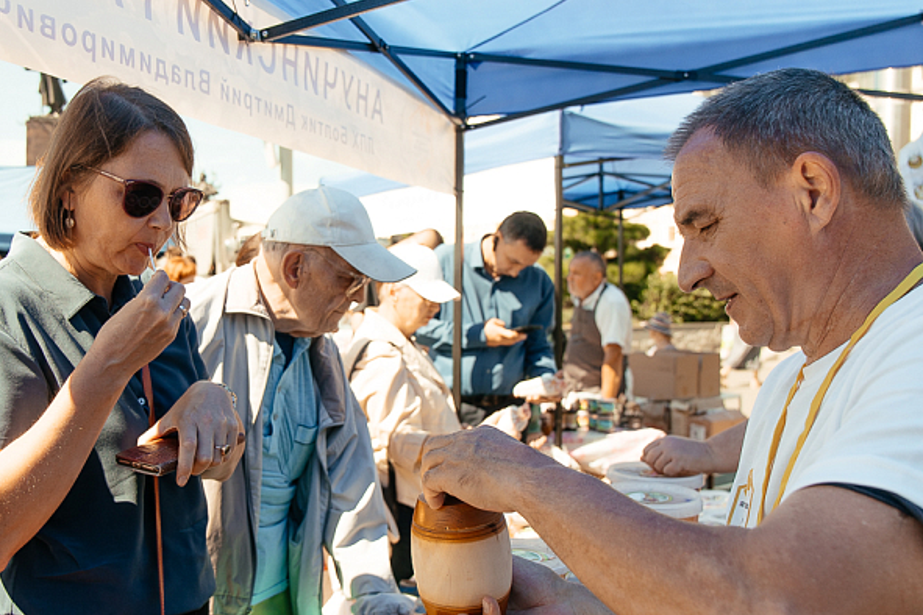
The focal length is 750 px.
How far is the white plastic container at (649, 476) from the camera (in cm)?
249.0
